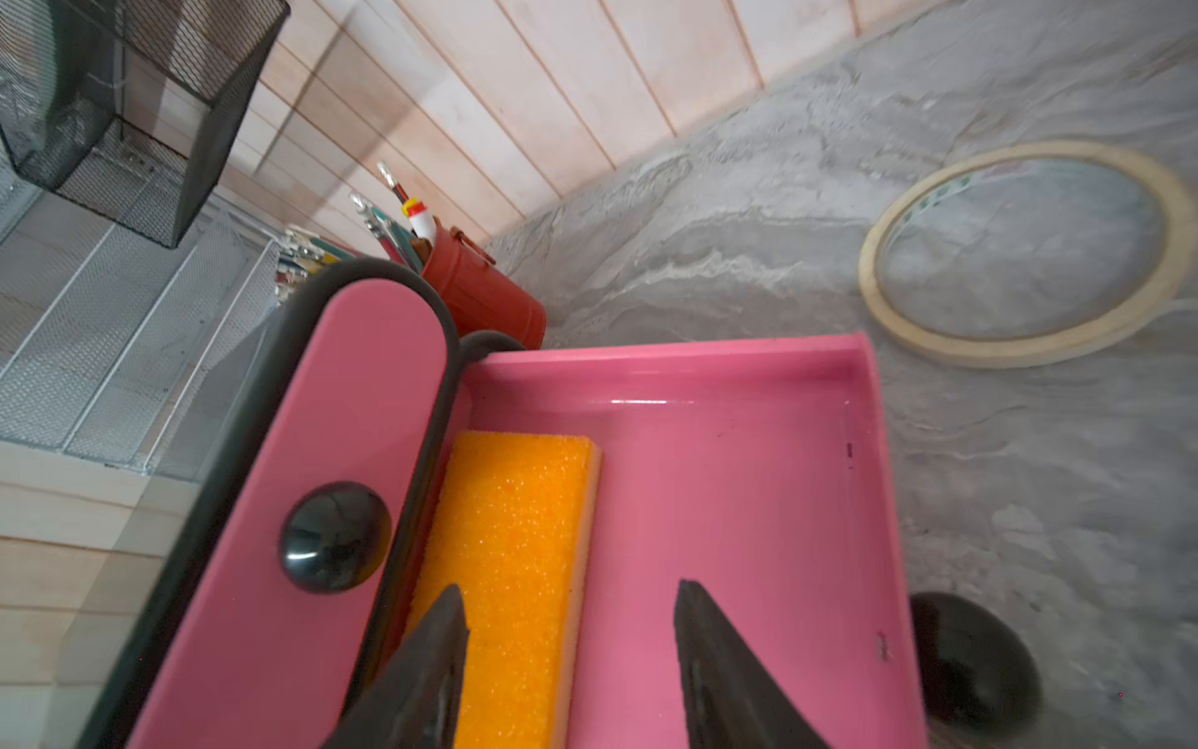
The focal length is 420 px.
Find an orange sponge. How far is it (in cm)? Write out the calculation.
Location: (513, 531)
Edges: (419, 580), (581, 600)
Size in pixels = sqrt((581 - 419)^2 + (600 - 580)^2) = 163 px
Actual size ≈ 7.0 cm
Distance = focal length * actual size / size in pixels = 420 * 7.0 / 163 = 18.0 cm
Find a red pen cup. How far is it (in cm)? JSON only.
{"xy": [478, 291], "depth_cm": 32.5}
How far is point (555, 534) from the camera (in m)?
0.170
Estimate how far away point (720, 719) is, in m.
0.072
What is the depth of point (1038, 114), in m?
0.185
